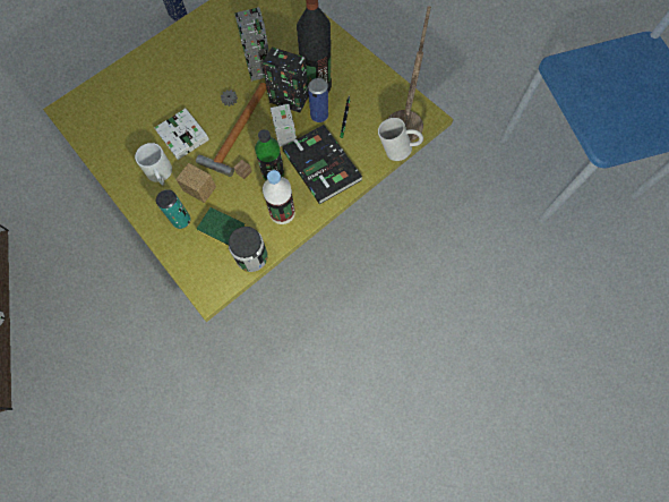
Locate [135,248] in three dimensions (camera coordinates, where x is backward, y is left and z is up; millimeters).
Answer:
(-1930, 820, 12)

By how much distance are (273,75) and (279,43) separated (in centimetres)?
27.5

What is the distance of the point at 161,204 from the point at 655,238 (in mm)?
1815

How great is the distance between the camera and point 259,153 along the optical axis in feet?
3.983

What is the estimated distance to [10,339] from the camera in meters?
1.798

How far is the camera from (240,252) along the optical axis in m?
1.146

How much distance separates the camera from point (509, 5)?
7.769 feet

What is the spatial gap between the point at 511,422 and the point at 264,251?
42.79 inches

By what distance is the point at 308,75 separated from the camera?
1354mm

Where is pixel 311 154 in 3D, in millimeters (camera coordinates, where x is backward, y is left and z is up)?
(-1347, 66, 270)

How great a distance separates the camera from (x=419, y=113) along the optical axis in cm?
141.7

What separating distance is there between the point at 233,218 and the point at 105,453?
1041 millimetres

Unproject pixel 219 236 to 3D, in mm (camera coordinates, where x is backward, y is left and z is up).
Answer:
(-1240, 303, 40)

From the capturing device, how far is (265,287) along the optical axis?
1873mm

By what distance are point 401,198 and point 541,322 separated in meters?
0.693

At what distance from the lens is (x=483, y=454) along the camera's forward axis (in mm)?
1670

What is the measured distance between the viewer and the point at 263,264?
1237 mm

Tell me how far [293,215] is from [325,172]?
0.150 meters
